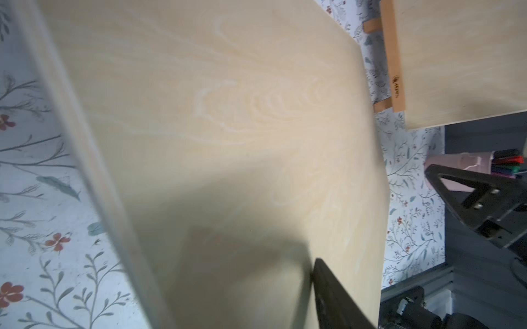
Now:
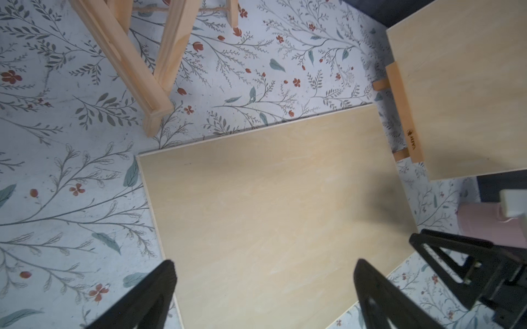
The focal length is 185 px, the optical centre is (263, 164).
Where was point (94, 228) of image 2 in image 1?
[38, 171]
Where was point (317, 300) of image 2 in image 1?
hidden
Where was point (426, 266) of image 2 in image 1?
[394, 209]
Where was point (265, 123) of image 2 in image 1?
hidden
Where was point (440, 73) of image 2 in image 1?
[435, 11]
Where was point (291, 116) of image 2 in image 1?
hidden
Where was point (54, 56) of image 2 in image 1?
out of view
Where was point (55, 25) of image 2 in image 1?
out of view
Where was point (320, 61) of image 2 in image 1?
out of view
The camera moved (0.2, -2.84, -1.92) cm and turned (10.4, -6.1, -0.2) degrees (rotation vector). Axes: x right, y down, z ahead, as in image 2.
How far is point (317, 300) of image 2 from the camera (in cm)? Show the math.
Match in image 1: hidden, so can't triangulate
Estimated depth ≈ 27.7 cm
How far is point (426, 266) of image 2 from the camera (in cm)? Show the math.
Match in image 1: (394, 209)
Lens distortion: small, but non-square pixels can throw off triangulation
Estimated depth ≈ 38.7 cm
